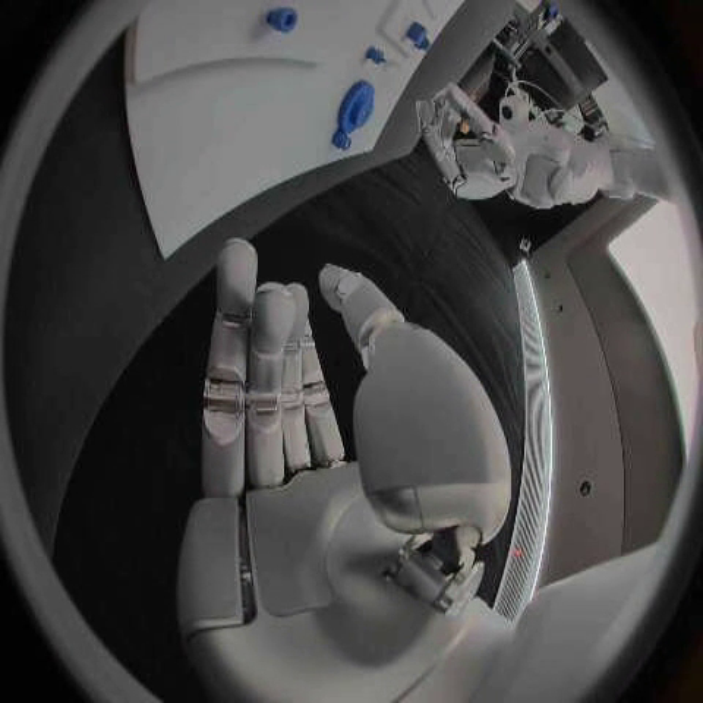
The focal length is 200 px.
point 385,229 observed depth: 0.92m
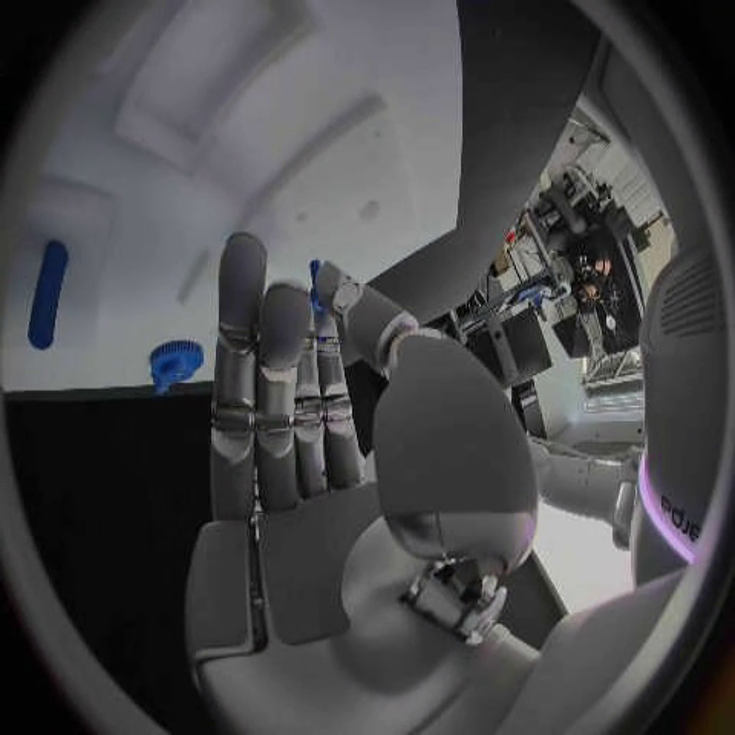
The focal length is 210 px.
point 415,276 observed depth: 0.29m
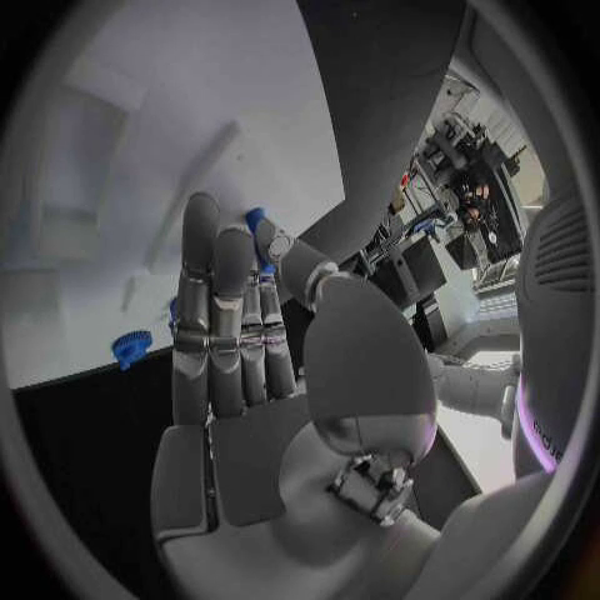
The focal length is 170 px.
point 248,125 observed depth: 0.07m
